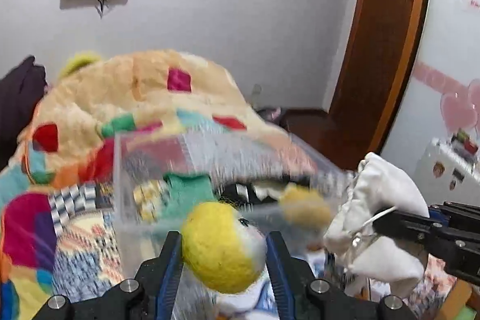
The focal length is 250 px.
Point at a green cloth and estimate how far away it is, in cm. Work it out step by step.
Location: (187, 190)
Edges: (168, 196), (216, 198)
Size in pixels = √((216 - 168)² + (198 - 196)²) = 48 px
Real size ≈ 4.9 cm
Depth = focal length × real size / size in pixels = 250 × 4.9 / 48 = 25.5 cm
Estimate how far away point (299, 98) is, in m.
2.21
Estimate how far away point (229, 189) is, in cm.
26.6
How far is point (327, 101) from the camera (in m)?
2.33
